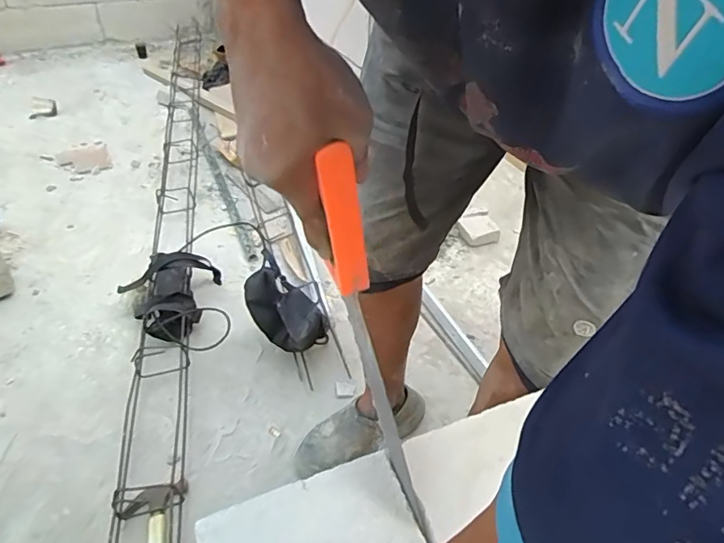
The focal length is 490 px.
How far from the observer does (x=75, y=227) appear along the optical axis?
61.35 inches

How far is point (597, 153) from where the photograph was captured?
0.210 metres

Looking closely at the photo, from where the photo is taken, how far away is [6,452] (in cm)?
100.2

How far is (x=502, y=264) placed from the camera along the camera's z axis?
1482 millimetres

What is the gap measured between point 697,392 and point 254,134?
246 millimetres

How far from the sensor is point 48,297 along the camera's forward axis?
4.374ft

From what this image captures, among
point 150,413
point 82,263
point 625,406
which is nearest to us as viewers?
point 625,406

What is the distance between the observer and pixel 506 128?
23.8 centimetres

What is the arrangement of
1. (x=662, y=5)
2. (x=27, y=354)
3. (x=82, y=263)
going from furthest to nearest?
(x=82, y=263)
(x=27, y=354)
(x=662, y=5)

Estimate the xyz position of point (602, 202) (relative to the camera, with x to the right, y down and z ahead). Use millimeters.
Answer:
(223, -64, 455)

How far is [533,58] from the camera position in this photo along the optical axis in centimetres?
18.8

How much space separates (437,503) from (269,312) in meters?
0.733

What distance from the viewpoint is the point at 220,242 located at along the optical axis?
1.496 metres

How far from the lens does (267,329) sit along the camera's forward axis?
112.0 cm

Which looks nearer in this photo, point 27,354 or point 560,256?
point 560,256

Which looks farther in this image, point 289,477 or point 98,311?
point 98,311

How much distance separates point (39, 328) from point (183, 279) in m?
0.402

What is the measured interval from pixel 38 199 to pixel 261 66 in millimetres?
1795

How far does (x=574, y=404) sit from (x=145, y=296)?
4.183 ft

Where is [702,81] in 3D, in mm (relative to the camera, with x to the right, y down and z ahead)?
(94, -52, 135)

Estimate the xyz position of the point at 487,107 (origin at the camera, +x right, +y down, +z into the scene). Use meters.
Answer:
(0.060, -0.078, 0.234)

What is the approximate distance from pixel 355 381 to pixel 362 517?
0.710m

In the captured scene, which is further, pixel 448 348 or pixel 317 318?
pixel 448 348
